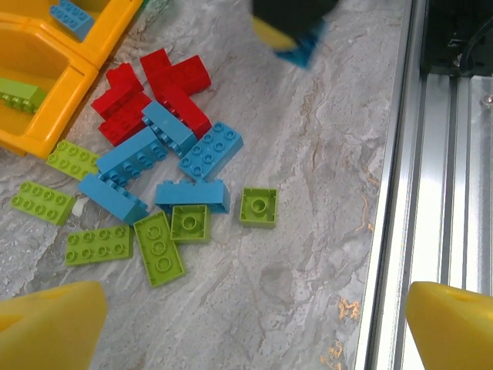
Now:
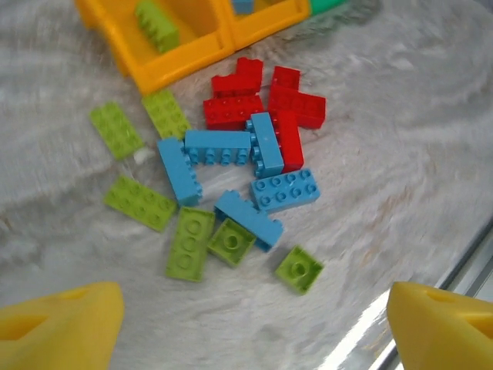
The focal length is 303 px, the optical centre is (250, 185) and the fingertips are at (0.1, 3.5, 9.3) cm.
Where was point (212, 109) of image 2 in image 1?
[110, 129]
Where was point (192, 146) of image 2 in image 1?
[108, 170]
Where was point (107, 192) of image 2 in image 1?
[66, 255]
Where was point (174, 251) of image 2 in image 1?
[149, 263]
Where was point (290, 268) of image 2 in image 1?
[252, 209]
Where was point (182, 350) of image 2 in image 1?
[209, 334]
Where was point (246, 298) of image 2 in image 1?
[235, 259]
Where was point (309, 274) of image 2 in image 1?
[269, 203]
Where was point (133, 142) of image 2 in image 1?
[64, 202]
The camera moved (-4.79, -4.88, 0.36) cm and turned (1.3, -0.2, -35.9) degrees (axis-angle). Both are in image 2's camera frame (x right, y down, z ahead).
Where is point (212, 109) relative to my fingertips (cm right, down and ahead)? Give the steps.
Same point in image 1: (110, 129)
Lens distortion: small
Without the rotation = (110, 129) rotated by (-1.3, 0.2, 35.9) degrees = (169, 65)
Shift in y = 65 − 109 = -44 px
Pixels from centre = 65 − 185 = -120 px
Depth = (focal length × move down − pixels from centre × move ahead) / shift = (303 × (-4.88) − (-120) × 0.36) / (-44) = (-1478.64 − (-43.2)) / (-44) = -1435.44 / (-44) = 32.6 cm
Right of the camera = (x − centre x) × depth / focal length = (212 − 250) × 32.6 / 303 = -4.1 cm
Down from the camera = (y − centre y) × depth / focal length = (109 − 185) × 32.6 / 303 = -8.2 cm
Offset = (right, down, depth) − fingertips = (-4.1, -8.2, 32.6) − (0.1, 3.5, 9.3) = (-4.2, -11.7, 23.3) cm
If I closed now, would that point be between the fingertips? no
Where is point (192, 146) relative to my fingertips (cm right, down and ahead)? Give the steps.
Same point in image 1: (108, 170)
Lens distortion: small
Without the rotation = (108, 170) rotated by (-1.3, 0.2, 35.9) degrees = (143, 97)
Shift in x = 143 − 192 = -49 px
Pixels from centre = 143 − 250 = -107 px
Depth = (focal length × move right − pixels from centre × move ahead) / shift = (303 × (-4.79) − (-107) × 0.36) / (-49) = (-1451.37 − (-38.52)) / (-49) = -1412.85 / (-49) = 28.8 cm
Right of the camera = (x − centre x) × depth / focal length = (192 − 250) × 28.8 / 303 = -5.5 cm
Down from the camera = (y − centre y) × depth / focal length = (146 − 185) × 28.8 / 303 = -3.7 cm
Offset = (right, down, depth) − fingertips = (-5.5, -3.7, 28.8) − (0.1, 3.5, 9.3) = (-5.6, -7.2, 19.5) cm
If I closed now, would that point be between the fingertips? no
